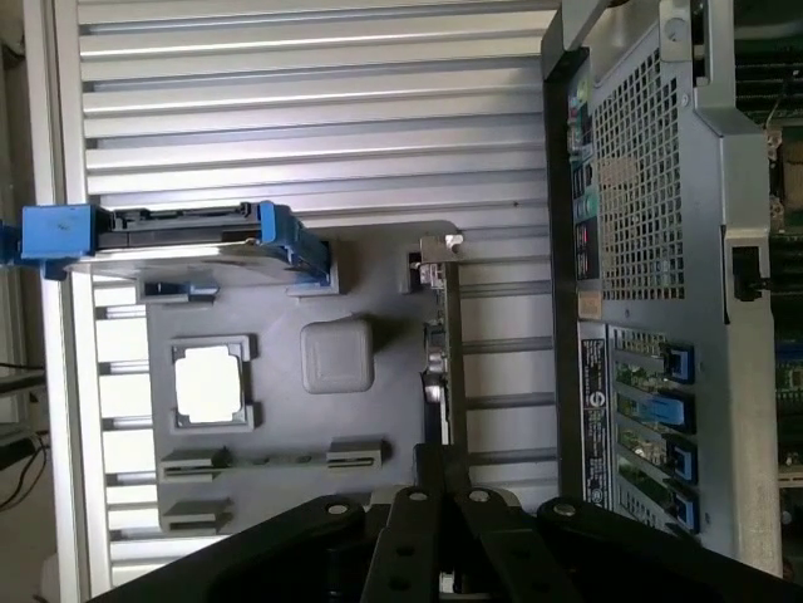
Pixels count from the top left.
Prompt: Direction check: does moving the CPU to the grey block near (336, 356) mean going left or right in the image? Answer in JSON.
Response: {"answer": "right"}

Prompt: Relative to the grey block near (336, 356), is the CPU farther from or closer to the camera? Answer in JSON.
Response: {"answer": "farther"}

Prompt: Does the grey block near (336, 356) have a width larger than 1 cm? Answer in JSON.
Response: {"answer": true}

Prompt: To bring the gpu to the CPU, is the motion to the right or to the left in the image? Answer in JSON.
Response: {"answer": "left"}

